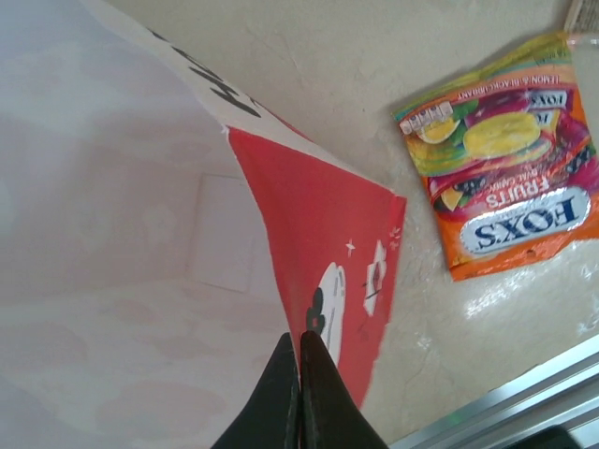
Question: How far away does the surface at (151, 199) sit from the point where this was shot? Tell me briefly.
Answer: Along the camera's viewing axis, the surface at (151, 199) is 13.0 in out.

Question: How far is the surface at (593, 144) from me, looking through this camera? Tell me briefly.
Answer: The range from the camera to the surface at (593, 144) is 11.3 in.

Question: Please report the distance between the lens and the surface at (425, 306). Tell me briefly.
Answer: Measured from the camera, the surface at (425, 306) is 13.7 in away.

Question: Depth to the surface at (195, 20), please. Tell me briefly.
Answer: The camera sees the surface at (195, 20) at a depth of 13.9 in.

